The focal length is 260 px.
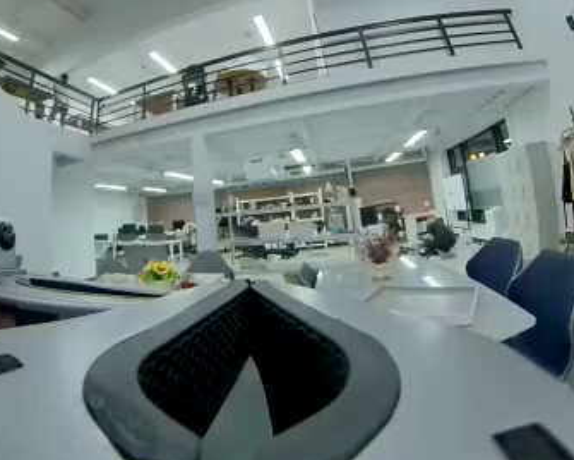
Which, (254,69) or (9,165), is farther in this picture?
(254,69)

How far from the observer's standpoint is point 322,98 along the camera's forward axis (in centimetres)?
315.9

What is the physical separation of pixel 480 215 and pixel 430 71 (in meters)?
4.610

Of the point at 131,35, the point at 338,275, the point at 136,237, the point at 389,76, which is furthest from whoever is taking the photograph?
the point at 136,237

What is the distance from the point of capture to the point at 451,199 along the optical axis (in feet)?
20.280

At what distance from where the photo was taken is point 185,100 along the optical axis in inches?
149.31

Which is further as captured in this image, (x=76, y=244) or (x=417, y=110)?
(x=76, y=244)

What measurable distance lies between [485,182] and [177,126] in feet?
21.881

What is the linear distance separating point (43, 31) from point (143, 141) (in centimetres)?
451.0

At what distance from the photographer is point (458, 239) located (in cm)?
558.0

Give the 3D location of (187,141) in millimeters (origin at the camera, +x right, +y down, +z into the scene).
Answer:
(-1582, -1361, 3747)

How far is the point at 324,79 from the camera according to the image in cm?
303.8

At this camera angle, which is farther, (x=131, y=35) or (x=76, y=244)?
(x=76, y=244)

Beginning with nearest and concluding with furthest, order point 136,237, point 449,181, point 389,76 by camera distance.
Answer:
point 389,76 → point 449,181 → point 136,237

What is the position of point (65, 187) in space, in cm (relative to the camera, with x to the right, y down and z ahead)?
(-472.6, -64.1, 438.4)

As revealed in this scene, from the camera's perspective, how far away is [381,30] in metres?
3.105

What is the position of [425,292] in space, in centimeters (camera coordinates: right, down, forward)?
(53.6, 25.9, 99.8)

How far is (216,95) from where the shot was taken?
3817mm

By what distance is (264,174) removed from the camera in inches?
135.45

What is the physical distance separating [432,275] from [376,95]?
2696 millimetres

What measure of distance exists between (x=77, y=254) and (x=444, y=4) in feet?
28.666

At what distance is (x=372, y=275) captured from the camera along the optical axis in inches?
52.68

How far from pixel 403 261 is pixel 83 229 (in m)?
6.302
